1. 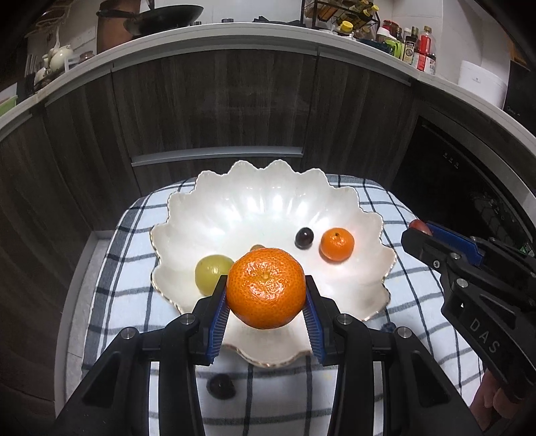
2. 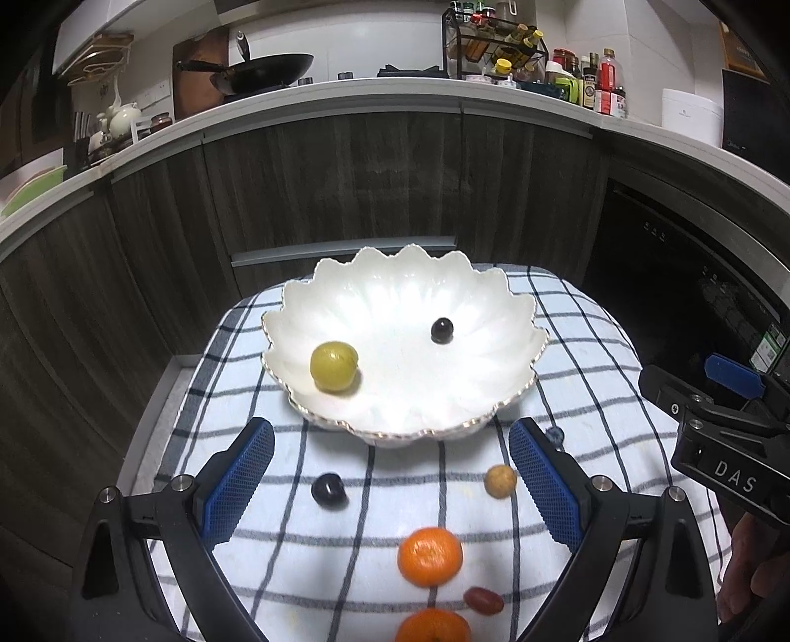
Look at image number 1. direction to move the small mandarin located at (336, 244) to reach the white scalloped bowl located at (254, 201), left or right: left
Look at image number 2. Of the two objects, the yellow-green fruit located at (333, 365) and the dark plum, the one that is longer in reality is the yellow-green fruit.
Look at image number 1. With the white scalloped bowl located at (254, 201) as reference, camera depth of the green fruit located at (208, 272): closer.
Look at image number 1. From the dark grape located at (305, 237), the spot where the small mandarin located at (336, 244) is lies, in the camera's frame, 1.5 in to the right, 0.3 in down and 0.8 in back.
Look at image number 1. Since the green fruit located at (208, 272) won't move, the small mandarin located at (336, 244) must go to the left in the image to meet it.
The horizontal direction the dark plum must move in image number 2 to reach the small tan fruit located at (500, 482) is right.
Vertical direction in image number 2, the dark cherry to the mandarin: down.
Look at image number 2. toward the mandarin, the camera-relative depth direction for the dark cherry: closer
